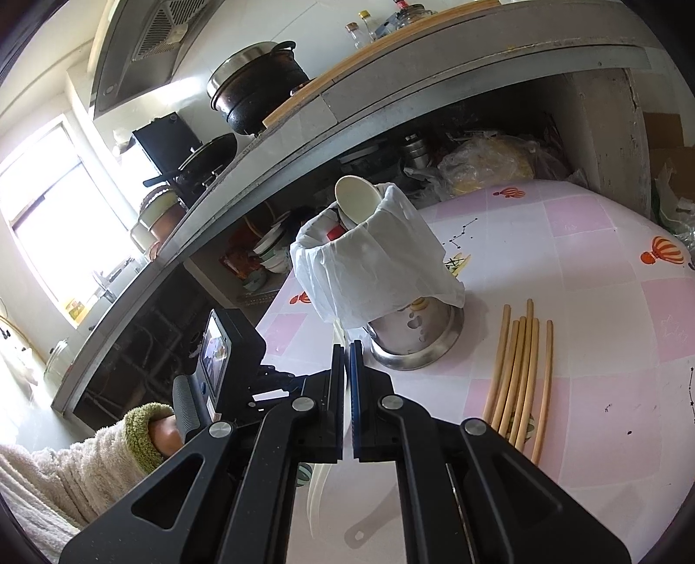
> The point at 167,307 or the point at 332,390, farther from camera?
The point at 167,307
> distance the point at 551,364 and the point at 325,257
21.3 cm
> Between the point at 332,390 and the point at 480,179, what's the distance?
50.0 cm
> How far does the camera sit from the point at 272,348?
45.4 cm
> For the point at 551,364 and the point at 480,179, whose distance to the camera is larger?
The point at 480,179
> What's the distance to the point at 325,257 from the camera position?
20.0 cm
> If I'm looking through this camera, how far away is the point at 343,486?
20.0 cm
> In three-dimensional space, how far apart are the point at 343,486 and the point at 272,348?
29.4 cm
